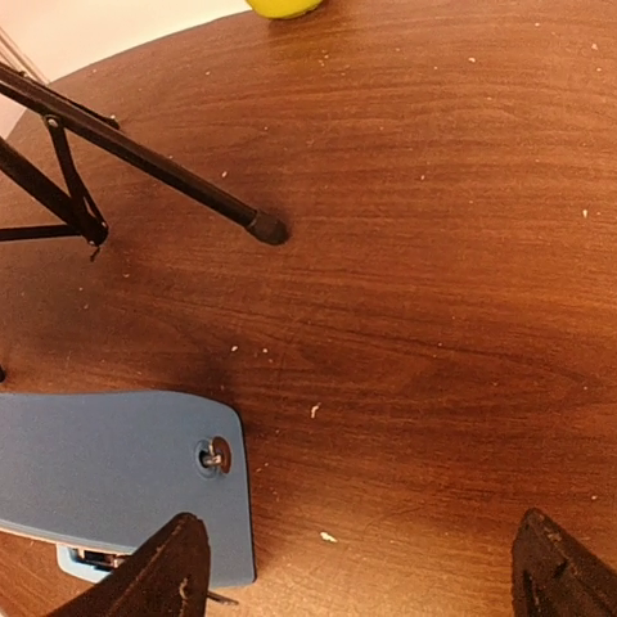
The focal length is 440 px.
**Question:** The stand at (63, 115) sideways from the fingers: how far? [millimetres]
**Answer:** Left by 157 millimetres

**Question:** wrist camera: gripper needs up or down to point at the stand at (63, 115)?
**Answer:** Up

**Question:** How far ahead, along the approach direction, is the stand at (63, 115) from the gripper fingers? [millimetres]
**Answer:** Approx. 147 millimetres

